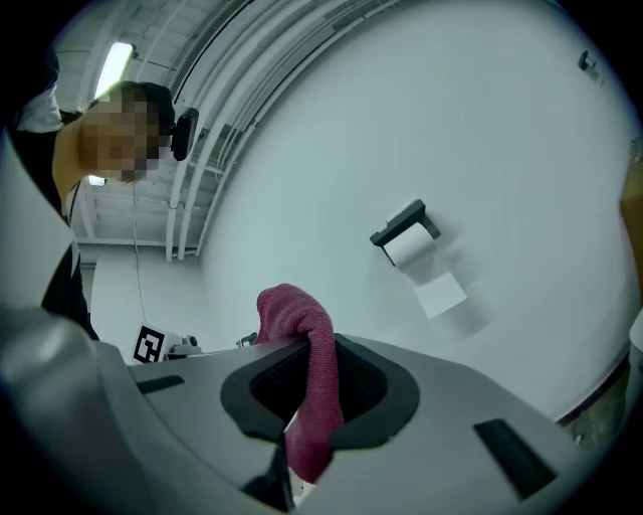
Estimate the distance between the camera and the point at (266, 182).
(A) 89.2 cm (B) 170.8 cm
A
Estimate how far from the lens the point at (363, 176) is.
(A) 51.3 cm (B) 35.1 cm
A
depth of the point at (240, 209)
(A) 110.4 cm (B) 207.3 cm (C) 389.0 cm (D) 58.8 cm
A
Tell me which of the point at (247, 308) and the point at (234, 343) sits nearer to the lens.
(A) the point at (234, 343) (B) the point at (247, 308)
B
What's the distance between the point at (240, 209) and the point at (224, 165)?
(A) 20.7 cm (B) 62.4 cm (C) 29.9 cm (D) 43.1 cm
B
I'd like to know which is nearer the camera: the point at (407, 291) or the point at (224, 165).
(A) the point at (407, 291) (B) the point at (224, 165)
A
